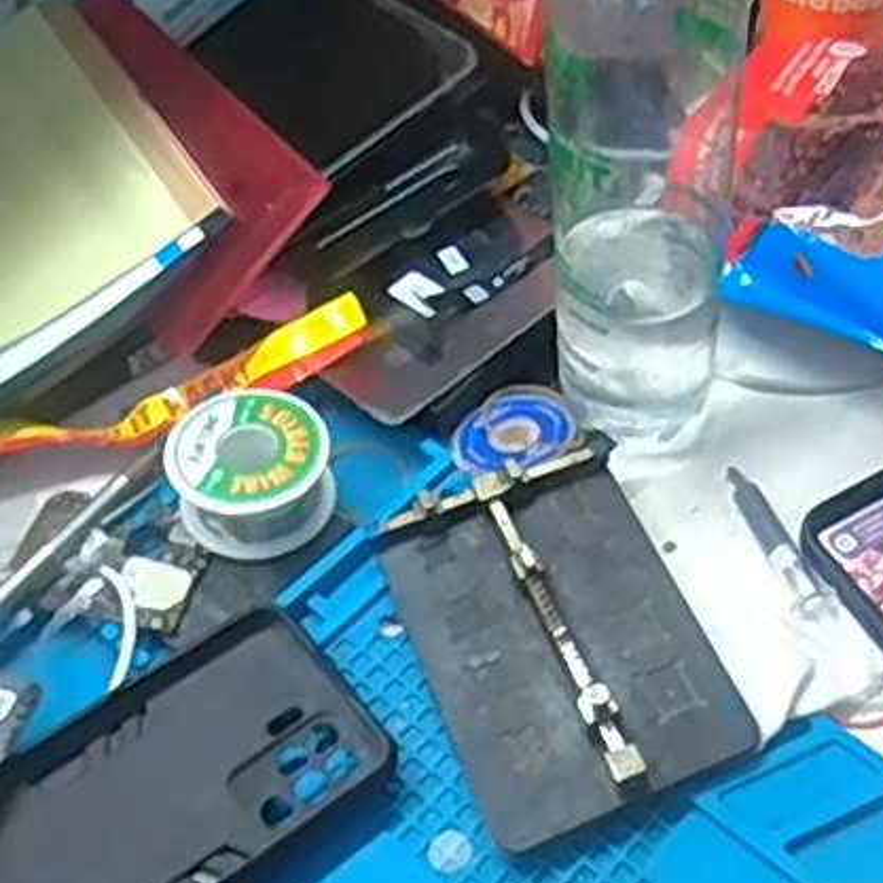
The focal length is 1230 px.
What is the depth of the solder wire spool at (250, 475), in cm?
42.7
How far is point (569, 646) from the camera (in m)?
0.393
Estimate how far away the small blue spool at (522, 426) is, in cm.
45.5
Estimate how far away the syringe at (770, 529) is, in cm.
43.8
